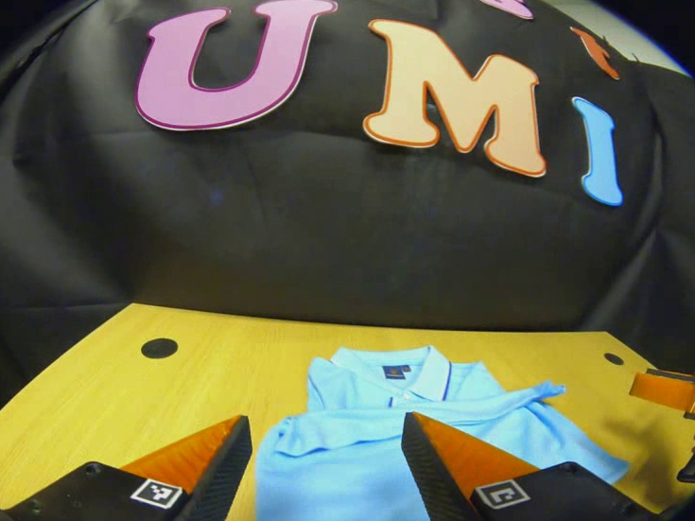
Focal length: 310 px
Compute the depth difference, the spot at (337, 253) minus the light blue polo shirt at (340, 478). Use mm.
~258 mm

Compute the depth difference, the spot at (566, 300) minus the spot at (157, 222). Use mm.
~125 mm

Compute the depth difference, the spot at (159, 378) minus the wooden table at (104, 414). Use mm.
~82 mm

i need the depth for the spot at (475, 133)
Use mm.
~402 mm

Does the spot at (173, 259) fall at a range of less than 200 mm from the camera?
Nope

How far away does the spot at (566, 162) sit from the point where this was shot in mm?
~431 mm

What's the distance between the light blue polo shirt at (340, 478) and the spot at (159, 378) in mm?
~240 mm

